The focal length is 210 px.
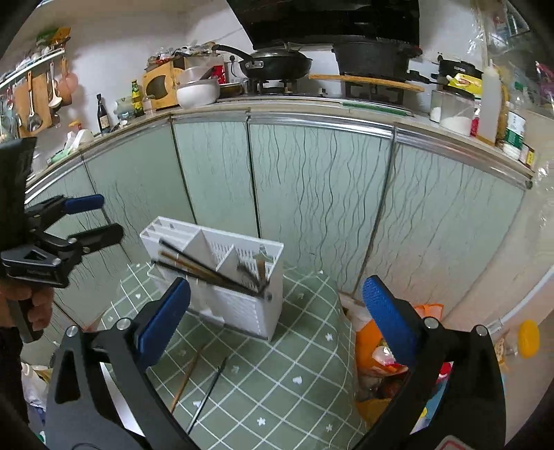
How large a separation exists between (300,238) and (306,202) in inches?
6.59

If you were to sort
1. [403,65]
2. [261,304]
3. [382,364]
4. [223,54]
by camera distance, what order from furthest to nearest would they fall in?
[223,54] → [403,65] → [382,364] → [261,304]

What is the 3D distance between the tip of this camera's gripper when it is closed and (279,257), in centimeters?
16.0

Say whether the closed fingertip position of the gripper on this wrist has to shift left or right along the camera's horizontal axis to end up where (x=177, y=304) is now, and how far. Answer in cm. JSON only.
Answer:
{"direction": "left", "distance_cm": 4.9}

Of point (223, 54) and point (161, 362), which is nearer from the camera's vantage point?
point (161, 362)

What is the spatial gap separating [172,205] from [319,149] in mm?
798

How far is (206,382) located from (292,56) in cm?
101.6

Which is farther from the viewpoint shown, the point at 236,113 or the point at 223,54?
the point at 223,54

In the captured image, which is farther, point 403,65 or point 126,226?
point 126,226

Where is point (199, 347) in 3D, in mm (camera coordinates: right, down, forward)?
(-143, 238, 336)

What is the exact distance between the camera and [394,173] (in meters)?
0.474

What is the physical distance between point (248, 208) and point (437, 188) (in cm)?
68.9

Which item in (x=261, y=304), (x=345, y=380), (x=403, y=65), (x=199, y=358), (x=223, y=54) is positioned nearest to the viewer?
(x=261, y=304)

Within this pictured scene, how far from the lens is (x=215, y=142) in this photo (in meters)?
0.764

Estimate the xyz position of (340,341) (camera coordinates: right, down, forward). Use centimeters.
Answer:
(12.5, 22.8, 34.6)

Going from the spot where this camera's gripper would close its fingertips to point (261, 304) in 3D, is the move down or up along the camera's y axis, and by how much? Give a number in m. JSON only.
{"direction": "down", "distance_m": 0.068}

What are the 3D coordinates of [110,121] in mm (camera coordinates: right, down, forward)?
(-1039, -634, 928)

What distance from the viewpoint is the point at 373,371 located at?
481 millimetres

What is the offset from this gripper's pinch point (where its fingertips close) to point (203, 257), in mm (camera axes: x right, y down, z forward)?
(-121, 22, 208)

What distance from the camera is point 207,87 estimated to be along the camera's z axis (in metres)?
0.697

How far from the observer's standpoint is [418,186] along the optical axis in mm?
451

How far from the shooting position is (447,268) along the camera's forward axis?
501 mm

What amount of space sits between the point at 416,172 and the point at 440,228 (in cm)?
18.2

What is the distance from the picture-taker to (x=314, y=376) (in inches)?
11.37

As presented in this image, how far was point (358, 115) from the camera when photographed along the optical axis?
0.461 m

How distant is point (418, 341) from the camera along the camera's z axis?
58 millimetres

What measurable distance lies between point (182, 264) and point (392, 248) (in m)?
0.595
